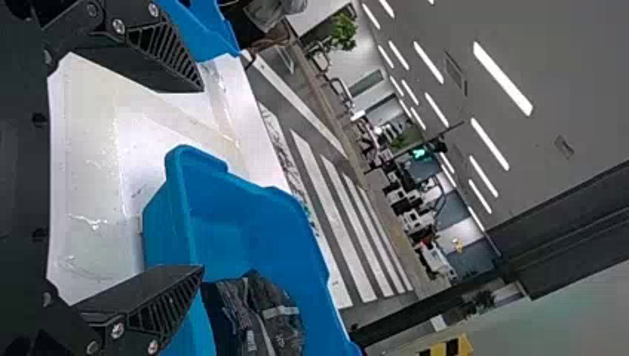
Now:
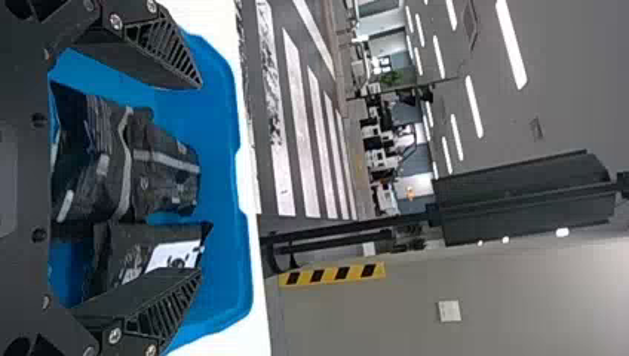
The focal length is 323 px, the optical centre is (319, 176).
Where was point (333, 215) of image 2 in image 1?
[388, 292]
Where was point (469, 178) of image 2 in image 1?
[529, 217]
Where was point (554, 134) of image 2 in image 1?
[584, 147]
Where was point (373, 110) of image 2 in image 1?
[391, 175]
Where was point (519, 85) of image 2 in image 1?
[527, 111]
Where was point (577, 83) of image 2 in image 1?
[585, 94]
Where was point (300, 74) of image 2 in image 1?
[316, 165]
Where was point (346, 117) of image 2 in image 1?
[369, 190]
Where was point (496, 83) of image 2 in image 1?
[502, 116]
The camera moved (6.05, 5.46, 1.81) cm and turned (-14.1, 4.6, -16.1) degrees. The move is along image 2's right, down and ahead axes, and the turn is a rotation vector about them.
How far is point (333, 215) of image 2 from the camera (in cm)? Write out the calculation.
Match in image 1: (388, 292)
Lens distortion: small
Corrected for the turn = (388, 292) rotated by (14.1, -4.6, 16.1) degrees = (337, 218)
Shift in x = 337 - 333 = 4 px, too small to triangulate
Estimated depth ≈ 447.2 cm
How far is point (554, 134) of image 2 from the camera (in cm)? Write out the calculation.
Match in image 1: (584, 147)
Lens distortion: small
Corrected for the turn = (584, 147) rotated by (14.1, -4.6, 16.1) degrees = (558, 139)
Shift in y = 139 - 134 = 5 px, too small to triangulate
Estimated depth ≈ 351.3 cm
